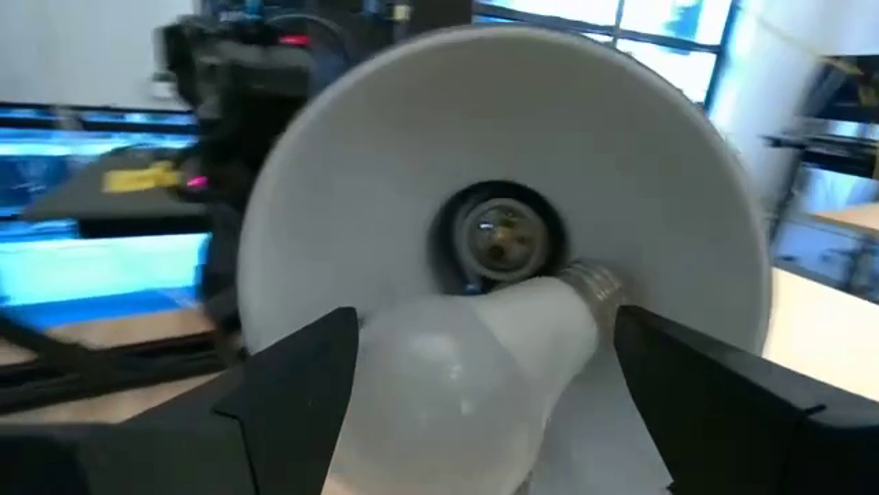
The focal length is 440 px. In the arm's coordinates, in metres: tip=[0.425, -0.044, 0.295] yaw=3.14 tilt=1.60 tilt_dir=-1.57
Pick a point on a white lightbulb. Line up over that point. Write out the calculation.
White lightbulb: at (453, 371)
Where the gripper would land: below the picture
Gap right in the picture ≈ -0.008 m
Gap up in the picture ≈ -0.003 m
Picture right, in the arm's axes = (cos(yaw), sin(yaw)) = (cos(3.14), sin(3.14)) = (-1.000, 0.002)
Picture up, in the arm's axes = (-sin(yaw), cos(yaw)) = (-0.002, -1.000)
Move = gap right × picture right + gap up × picture up = -0.008 × (-1.000, 0.002) + (-0.003) × (-0.002, -1.000) = (0.008, 0.003) m
Target = tip + move = (0.425, -0.044) + (0.008, 0.003) = (0.433, -0.041) m
Distance to move = √(0.008² + 0.003²) = 0.009 m
Lined up before moving (within 0.02 m)? 0.009 < 0.02, so yes
